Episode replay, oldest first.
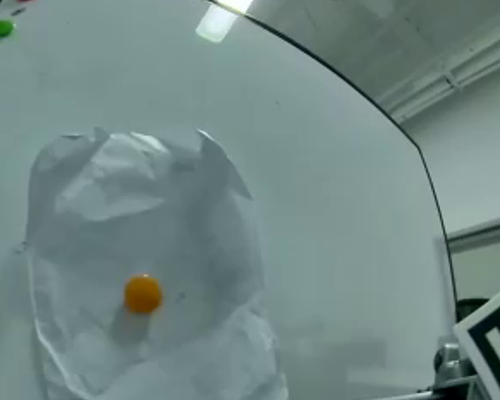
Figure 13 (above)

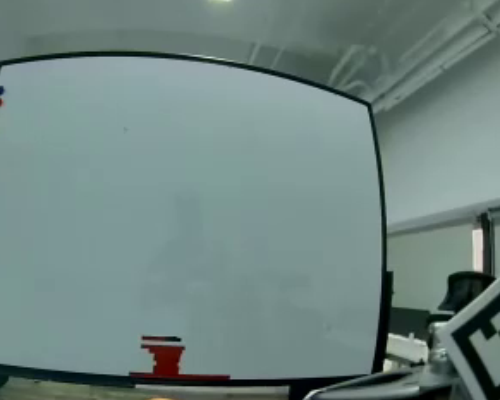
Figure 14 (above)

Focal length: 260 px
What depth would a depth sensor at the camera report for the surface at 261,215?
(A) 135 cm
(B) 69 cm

B

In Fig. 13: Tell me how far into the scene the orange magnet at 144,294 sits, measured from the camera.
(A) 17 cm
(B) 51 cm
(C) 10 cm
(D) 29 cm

A

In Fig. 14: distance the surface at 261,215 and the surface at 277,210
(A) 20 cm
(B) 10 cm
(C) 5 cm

C

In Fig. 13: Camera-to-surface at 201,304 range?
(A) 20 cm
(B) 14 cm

A

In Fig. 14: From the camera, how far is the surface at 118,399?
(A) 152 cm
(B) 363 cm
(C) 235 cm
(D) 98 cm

A

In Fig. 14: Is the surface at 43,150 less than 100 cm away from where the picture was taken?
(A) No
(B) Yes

B

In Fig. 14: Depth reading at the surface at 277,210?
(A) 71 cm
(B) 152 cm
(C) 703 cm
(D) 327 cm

A

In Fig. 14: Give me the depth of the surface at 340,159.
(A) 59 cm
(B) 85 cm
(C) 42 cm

B

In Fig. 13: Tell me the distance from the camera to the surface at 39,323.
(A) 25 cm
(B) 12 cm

B

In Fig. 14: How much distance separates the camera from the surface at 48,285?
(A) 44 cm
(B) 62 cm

A

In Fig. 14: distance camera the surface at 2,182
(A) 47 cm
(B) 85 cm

A

